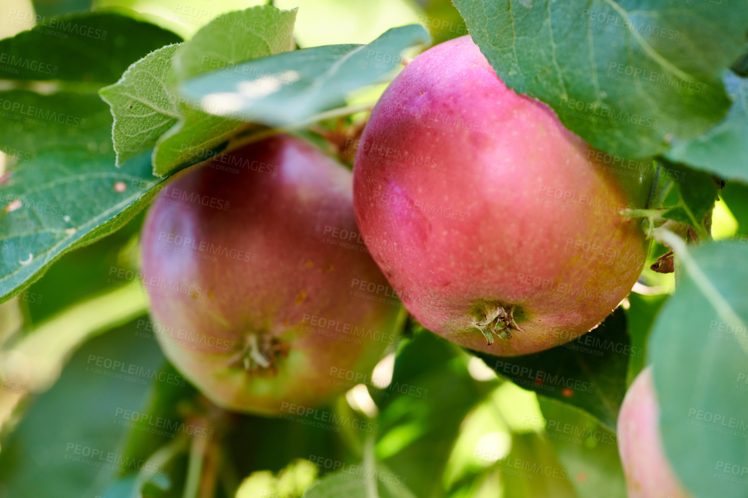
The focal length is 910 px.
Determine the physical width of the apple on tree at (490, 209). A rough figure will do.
7 cm
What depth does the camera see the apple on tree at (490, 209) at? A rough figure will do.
20 cm
